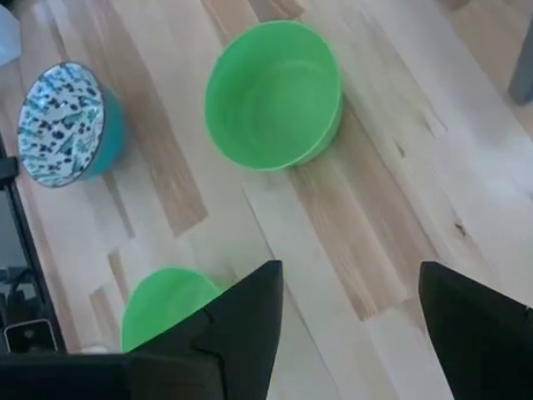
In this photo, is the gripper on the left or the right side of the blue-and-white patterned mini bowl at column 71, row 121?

right

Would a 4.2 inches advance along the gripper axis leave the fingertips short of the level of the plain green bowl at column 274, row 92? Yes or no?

Yes

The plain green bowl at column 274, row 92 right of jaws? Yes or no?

No

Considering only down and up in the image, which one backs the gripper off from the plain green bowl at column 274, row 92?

down

